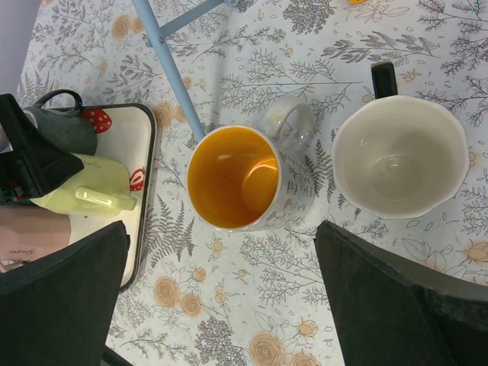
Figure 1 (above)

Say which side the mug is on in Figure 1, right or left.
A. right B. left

A.

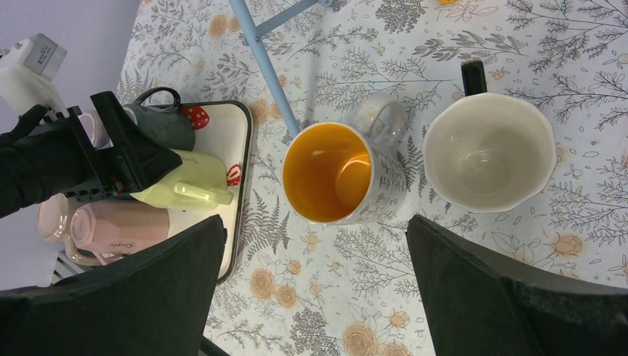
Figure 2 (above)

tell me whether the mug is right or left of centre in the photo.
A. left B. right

B.

